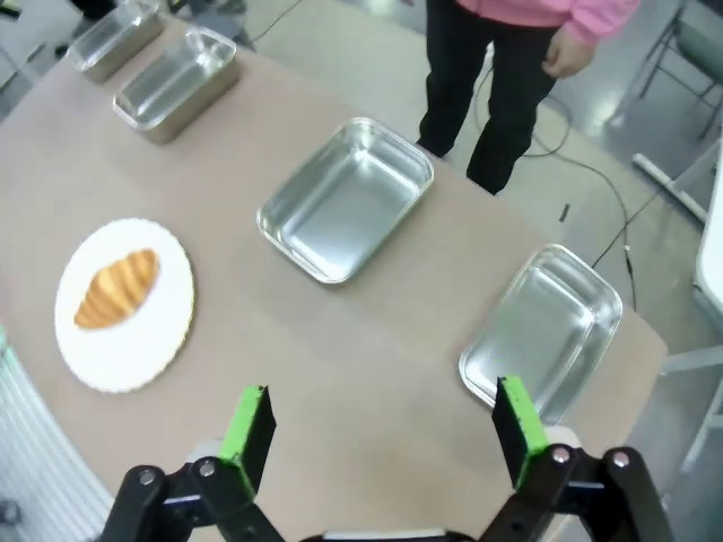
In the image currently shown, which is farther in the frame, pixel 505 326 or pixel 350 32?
pixel 350 32

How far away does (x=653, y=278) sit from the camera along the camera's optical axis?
1.358 m

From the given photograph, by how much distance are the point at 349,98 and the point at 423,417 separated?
1.563 m

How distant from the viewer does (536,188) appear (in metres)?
1.477

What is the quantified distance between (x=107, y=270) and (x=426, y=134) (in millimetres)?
1178

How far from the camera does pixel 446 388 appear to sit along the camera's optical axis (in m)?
0.421

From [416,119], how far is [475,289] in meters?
1.355

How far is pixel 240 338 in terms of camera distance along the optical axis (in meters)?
0.442

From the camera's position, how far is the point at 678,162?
150.3 cm

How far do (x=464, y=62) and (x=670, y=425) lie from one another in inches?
59.18

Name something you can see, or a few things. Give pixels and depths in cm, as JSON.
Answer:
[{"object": "bread", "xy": [116, 289], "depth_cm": 41.9}]

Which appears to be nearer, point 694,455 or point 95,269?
point 95,269

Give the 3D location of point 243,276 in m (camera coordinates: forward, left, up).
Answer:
(0.463, 0.139, 0.004)

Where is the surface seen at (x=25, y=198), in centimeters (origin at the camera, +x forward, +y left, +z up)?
(51.2, 57.2, 13.9)

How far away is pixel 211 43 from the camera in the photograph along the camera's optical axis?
52.8 centimetres

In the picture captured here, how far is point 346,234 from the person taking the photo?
1.549 feet

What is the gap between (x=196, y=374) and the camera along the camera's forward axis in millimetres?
432

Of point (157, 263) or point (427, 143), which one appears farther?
point (427, 143)
